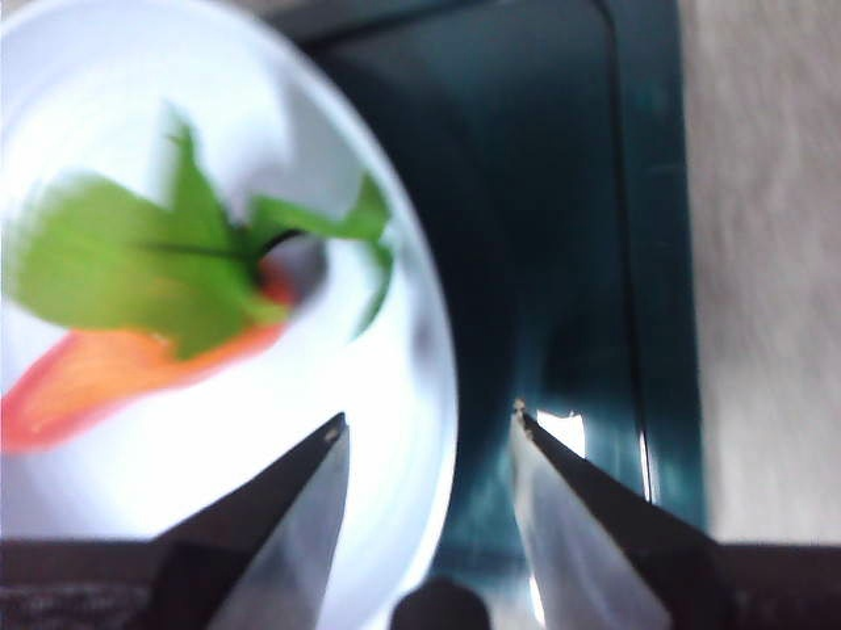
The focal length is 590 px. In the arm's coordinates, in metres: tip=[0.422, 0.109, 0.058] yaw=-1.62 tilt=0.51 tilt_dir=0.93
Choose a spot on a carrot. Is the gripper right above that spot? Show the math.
Carrot: pixel (95, 370)
Where the gripper would land: (459, 437)
Offset right in the picture: about -0.115 m
Offset up in the picture: about 0.005 m
Picture right, in the arm's axes = (cos(yaw), sin(yaw)) = (cos(-1.62), sin(-1.62)) = (-0.049, -0.999)
Picture up, in the arm's axes = (-sin(yaw), cos(yaw)) = (0.999, -0.049)
Move = offset right * picture right + offset up * picture up = -0.115 * (-0.049, -0.999) + 0.005 * (0.999, -0.049) = (0.011, 0.115) m
New position = tip + move = (0.422, 0.109) + (0.011, 0.115) = (0.433, 0.224) m
Distance to move = sqrt(0.011^2 + 0.115^2) = 0.116 m
Lined up (within 0.02 m)? 0.116 >= 0.02, so no
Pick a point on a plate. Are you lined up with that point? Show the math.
Plate: pixel (95, 68)
Where the gripper would land: (459, 437)
Offset right in the picture: about -0.122 m
Offset up in the picture: about 0.096 m
Picture right, in the arm's axes = (cos(yaw), sin(yaw)) = (cos(-1.62), sin(-1.62)) = (-0.049, -0.999)
Picture up, in the arm's axes = (-sin(yaw), cos(yaw)) = (0.999, -0.049)
Move = offset right * picture right + offset up * picture up = -0.122 * (-0.049, -0.999) + 0.096 * (0.999, -0.049) = (0.102, 0.117) m
New position = tip + move = (0.422, 0.109) + (0.102, 0.117) = (0.524, 0.226) m
Distance to move = sqrt(0.102^2 + 0.117^2) = 0.155 m
Lined up (within 0.02 m)? 0.155 >= 0.02, so no
